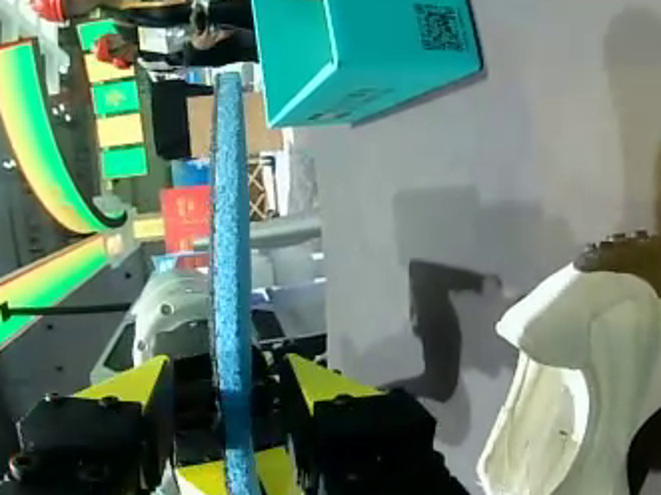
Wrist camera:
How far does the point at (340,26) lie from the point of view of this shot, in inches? Approximately 11.4 in
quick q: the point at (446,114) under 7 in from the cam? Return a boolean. False
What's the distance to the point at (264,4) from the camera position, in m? Approximately 0.607 m
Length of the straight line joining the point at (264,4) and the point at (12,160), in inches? Approximately 296.5 in
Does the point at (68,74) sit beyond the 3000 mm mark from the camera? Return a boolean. True
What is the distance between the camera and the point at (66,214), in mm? Approximately 6573 mm
